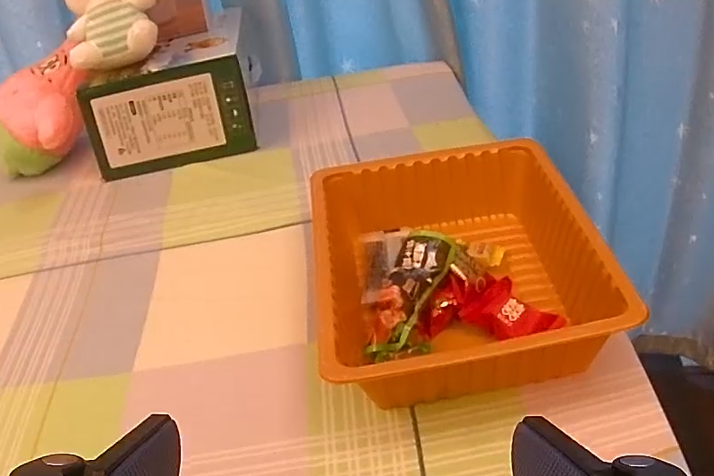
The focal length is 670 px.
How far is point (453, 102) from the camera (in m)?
0.852
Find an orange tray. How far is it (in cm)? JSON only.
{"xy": [505, 194], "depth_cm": 61.5}
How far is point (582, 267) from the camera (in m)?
0.477
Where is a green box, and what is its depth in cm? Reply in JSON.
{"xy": [176, 109], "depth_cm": 75.9}
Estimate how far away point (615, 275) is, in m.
0.433
